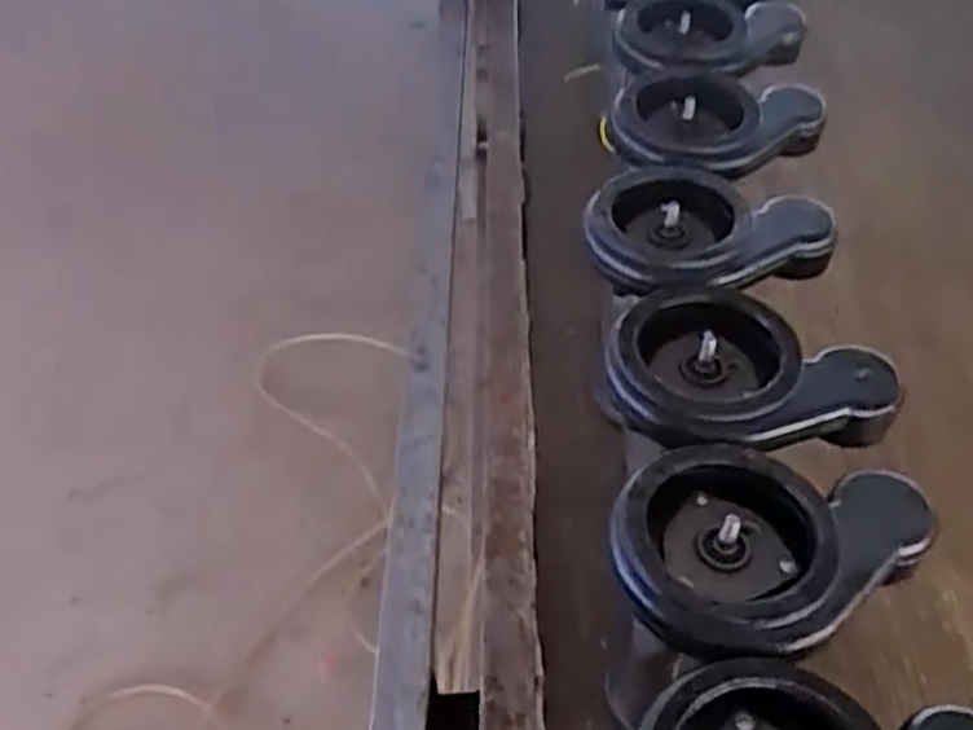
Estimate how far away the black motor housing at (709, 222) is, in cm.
66.1
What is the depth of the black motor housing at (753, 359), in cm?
57.0
